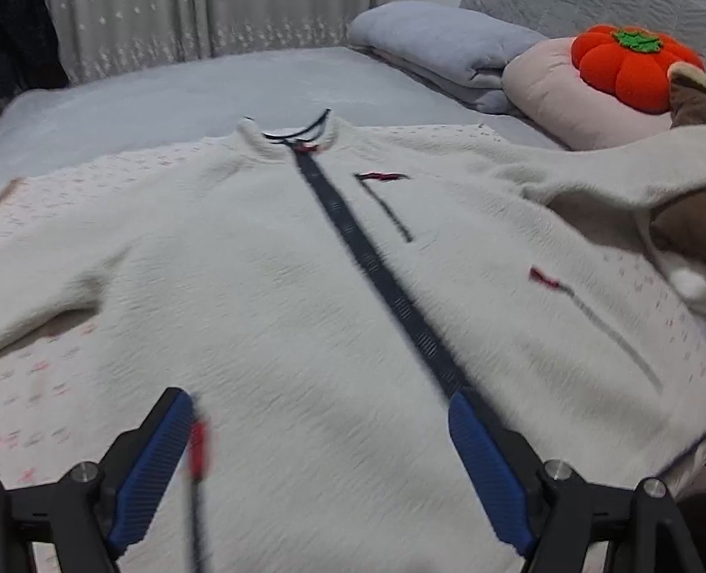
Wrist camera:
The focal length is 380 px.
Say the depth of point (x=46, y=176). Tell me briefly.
Somewhere near 52.5 centimetres.
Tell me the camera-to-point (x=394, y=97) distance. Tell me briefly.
Depth: 90.5 centimetres.
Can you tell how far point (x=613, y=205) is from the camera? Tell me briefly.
Roughly 48.0 centimetres from the viewpoint.
